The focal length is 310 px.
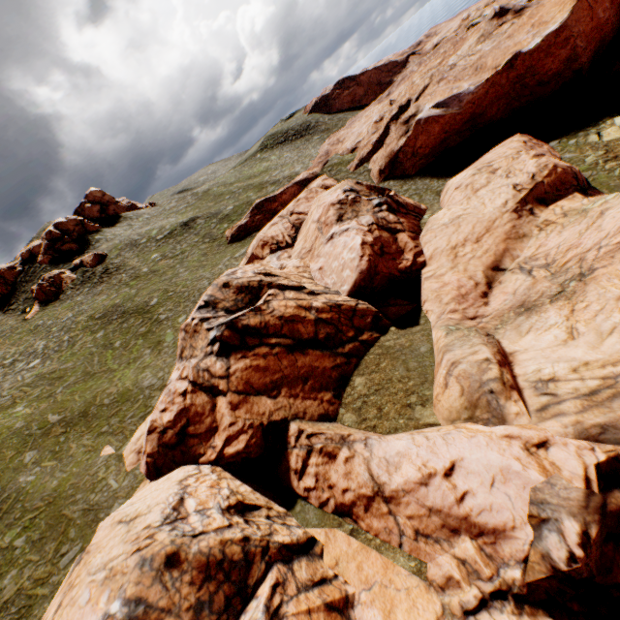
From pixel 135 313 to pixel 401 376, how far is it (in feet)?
106

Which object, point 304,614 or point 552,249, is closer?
point 304,614

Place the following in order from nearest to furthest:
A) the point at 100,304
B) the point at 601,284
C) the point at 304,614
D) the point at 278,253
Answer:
1. the point at 304,614
2. the point at 601,284
3. the point at 278,253
4. the point at 100,304

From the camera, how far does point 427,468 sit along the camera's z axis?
1342 centimetres

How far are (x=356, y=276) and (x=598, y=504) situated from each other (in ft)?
54.6

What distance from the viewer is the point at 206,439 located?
679 inches

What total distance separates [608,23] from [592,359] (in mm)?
45724

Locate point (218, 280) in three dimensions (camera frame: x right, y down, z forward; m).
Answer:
(-6.88, -2.22, 23.31)

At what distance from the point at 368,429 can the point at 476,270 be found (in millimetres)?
12495

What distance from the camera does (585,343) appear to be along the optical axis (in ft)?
45.9

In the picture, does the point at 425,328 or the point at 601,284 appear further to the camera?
the point at 425,328

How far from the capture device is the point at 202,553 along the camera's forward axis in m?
11.3

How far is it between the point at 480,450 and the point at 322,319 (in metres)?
11.6

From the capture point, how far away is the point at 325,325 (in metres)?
20.8

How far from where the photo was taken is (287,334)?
65.3 ft

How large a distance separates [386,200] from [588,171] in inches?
646

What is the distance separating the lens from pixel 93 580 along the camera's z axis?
11125 mm

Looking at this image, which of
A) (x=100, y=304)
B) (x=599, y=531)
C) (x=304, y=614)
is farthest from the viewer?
(x=100, y=304)

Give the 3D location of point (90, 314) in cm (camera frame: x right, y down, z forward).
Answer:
(-2900, 58, 4097)

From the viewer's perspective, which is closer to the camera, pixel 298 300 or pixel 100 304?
pixel 298 300

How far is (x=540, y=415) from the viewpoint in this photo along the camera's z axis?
41.9 feet

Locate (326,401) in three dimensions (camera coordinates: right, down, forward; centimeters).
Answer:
(102, 549, 1858)

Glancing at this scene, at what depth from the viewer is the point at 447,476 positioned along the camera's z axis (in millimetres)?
12781
